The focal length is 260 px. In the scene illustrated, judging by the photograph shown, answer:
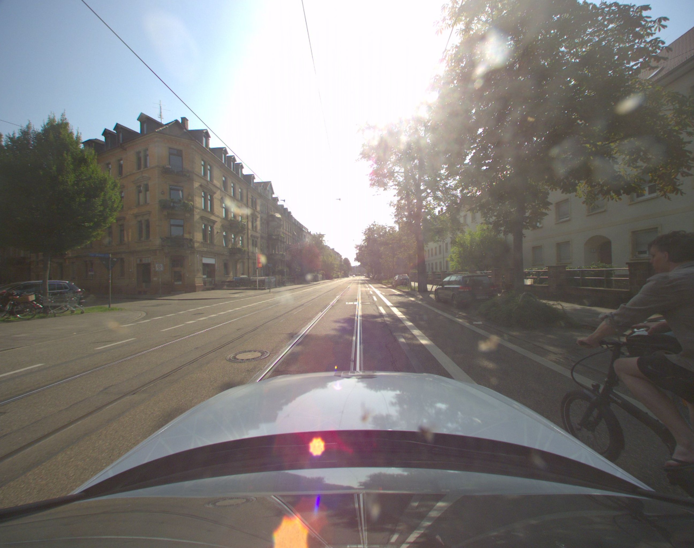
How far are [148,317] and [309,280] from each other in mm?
46668

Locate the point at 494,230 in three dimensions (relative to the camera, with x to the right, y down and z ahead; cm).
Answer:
(464, -135, 843)

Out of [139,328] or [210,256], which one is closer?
[139,328]

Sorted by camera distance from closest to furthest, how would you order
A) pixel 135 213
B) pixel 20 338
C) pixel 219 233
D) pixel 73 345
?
pixel 73 345
pixel 20 338
pixel 135 213
pixel 219 233

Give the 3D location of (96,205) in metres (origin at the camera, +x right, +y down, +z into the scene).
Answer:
(-11.99, -3.11, 12.18)

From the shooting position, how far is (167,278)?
25639 millimetres

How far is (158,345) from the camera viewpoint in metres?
6.30

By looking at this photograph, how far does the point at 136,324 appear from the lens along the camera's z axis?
997cm

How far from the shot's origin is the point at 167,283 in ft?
84.0

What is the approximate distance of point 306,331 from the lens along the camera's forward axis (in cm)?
759

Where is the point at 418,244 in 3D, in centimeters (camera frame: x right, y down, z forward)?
(483, -197, 1894)

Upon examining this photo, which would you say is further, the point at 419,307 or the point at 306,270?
the point at 306,270

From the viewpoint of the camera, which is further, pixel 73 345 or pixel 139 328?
pixel 139 328

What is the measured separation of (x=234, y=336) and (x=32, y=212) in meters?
11.4

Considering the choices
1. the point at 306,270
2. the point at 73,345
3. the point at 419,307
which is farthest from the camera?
the point at 306,270

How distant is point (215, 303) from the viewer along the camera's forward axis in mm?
17325

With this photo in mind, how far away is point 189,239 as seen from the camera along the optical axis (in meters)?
26.5

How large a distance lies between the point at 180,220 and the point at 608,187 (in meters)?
31.0

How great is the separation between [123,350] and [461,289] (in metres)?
11.1

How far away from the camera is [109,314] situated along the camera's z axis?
12885 mm

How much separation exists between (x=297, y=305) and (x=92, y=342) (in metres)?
8.63

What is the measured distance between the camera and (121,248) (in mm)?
27594

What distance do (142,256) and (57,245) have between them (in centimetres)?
1615
